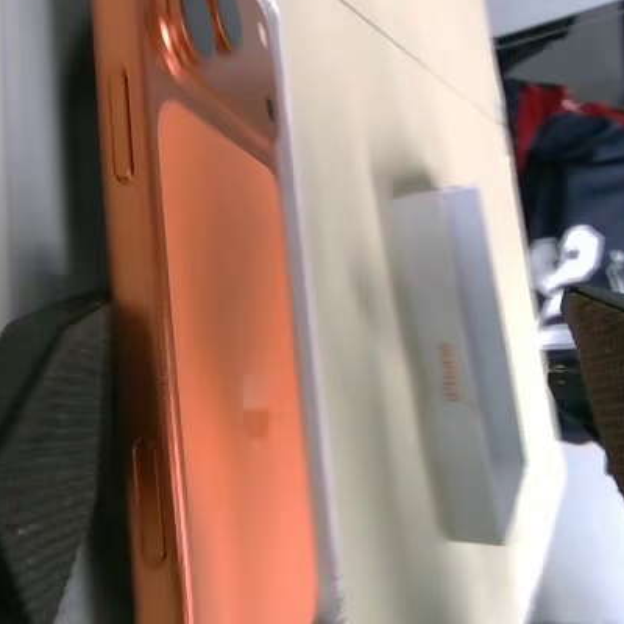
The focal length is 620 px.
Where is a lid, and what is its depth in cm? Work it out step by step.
Position in the image: (462, 361)
Edges: (428, 191), (489, 543)
Apparent size = sqrt((489 - 428)^2 + (543 - 191)^2) = 357 px
True size ≈ 19.3 cm
Depth = focal length * true size / apparent size = 620 * 19.3 / 357 = 33.5 cm
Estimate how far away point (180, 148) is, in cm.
11.1
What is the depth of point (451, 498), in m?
0.33
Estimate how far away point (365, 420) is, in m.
0.26
